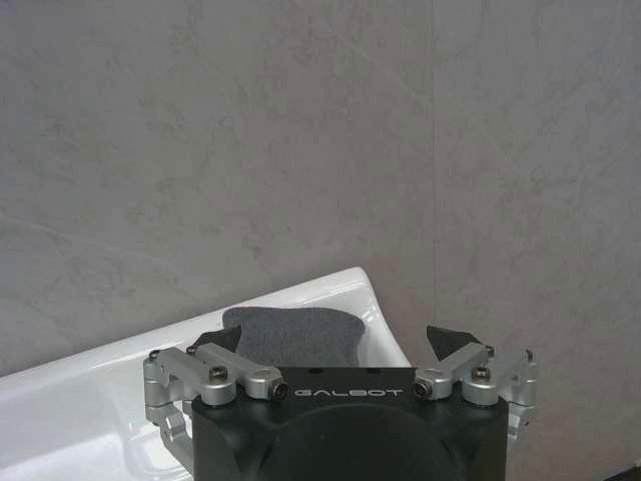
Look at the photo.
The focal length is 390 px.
### How far is the spot at (x=62, y=389) from where the picture was taken? Answer in centimeters. Answer in a sentence.
Its depth is about 29.5 centimeters.

### What is the distance between the spot at (x=93, y=386) and the spot at (x=111, y=388), measured point to point? Answer in centimeters. Tell me briefly.
Straight line: 1.3 centimeters.

### what's the real distance the spot at (x=68, y=368) to the spot at (x=47, y=381)
Answer in centimeters. Tell me briefly.
Approximately 1.7 centimeters.

